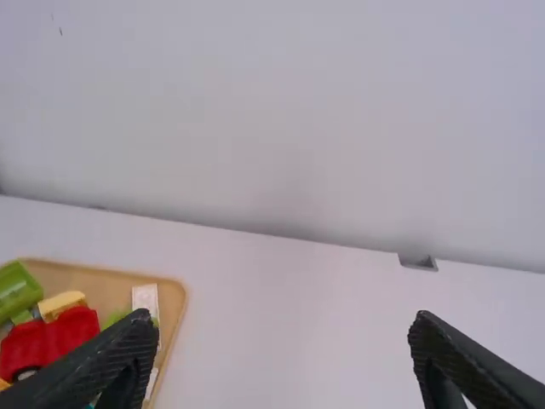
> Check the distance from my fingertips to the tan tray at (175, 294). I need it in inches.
15.9
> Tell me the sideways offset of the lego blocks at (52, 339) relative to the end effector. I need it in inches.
left by 10.0
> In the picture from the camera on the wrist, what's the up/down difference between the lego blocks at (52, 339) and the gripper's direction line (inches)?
down by 8.7
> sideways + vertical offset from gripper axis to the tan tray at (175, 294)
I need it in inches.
left by 5.7, then down by 9.4
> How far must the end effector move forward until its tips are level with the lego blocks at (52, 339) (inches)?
7.7
